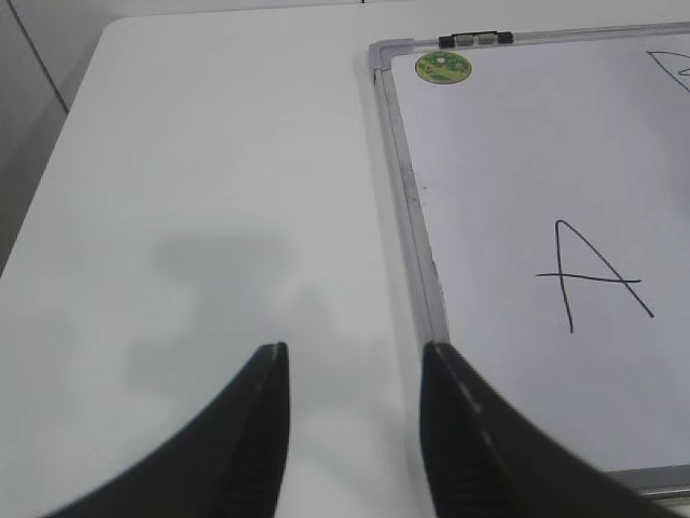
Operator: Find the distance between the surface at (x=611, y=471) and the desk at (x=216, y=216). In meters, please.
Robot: 0.283
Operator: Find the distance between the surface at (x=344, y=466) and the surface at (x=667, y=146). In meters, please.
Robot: 0.345
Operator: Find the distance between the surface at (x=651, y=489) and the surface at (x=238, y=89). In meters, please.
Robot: 0.410
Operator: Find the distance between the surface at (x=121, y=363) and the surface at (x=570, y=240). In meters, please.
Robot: 0.294
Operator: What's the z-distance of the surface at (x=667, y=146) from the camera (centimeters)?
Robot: 41.5
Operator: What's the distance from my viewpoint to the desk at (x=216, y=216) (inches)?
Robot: 14.8
